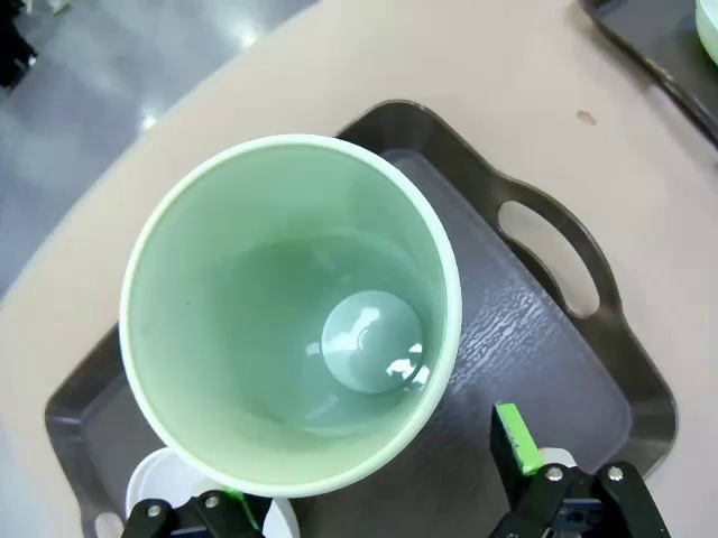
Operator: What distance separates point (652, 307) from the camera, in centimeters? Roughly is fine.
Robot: Approximately 23 cm.
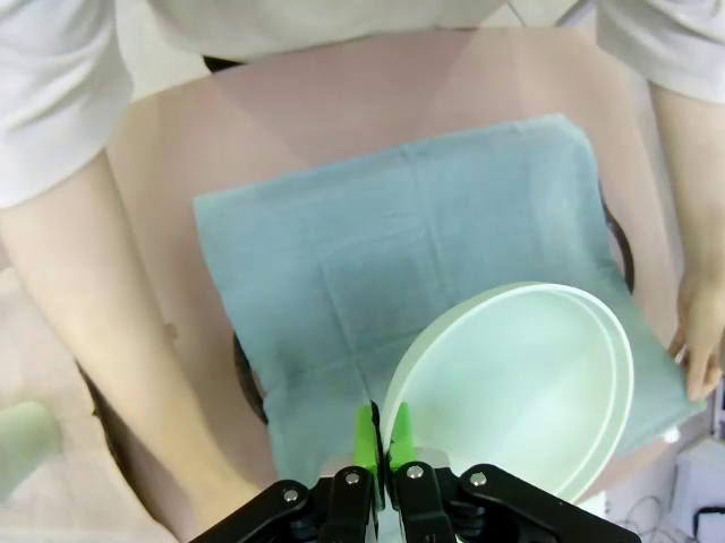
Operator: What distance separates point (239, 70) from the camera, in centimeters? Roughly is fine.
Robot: Approximately 35 cm.
